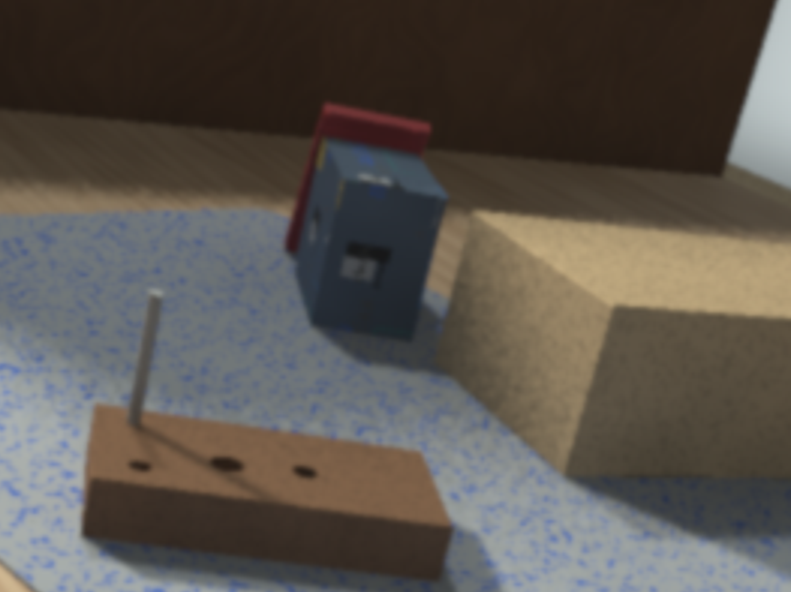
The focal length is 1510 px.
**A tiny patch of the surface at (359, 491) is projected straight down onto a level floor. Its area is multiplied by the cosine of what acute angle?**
approximately 0 deg

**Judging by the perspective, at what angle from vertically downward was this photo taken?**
approximately 73 deg

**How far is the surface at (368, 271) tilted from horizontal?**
approximately 90 deg

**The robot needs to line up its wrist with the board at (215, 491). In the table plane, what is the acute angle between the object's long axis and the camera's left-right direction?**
approximately 9 deg

